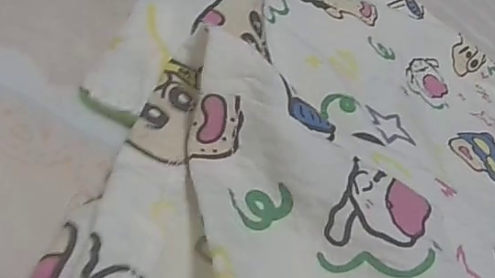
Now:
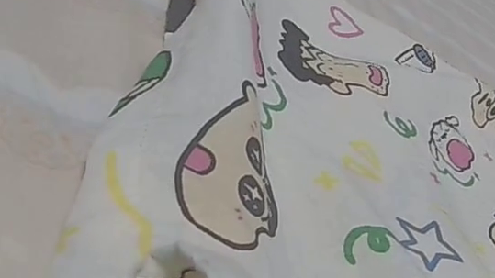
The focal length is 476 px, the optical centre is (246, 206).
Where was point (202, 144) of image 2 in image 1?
[216, 8]
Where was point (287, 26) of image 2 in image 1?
out of view
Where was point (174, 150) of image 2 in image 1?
[201, 8]
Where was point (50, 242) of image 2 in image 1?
[110, 50]
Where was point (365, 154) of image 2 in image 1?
[347, 59]
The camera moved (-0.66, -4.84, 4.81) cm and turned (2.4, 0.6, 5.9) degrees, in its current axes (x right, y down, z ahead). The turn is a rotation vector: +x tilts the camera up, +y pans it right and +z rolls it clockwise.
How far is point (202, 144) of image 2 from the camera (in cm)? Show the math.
Same point in image 1: (216, 8)
Lens distortion: too large to triangulate
Depth ≈ 12.2 cm
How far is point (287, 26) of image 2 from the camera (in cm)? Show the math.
Same point in image 1: out of view, so can't triangulate
Depth ≈ 22.0 cm
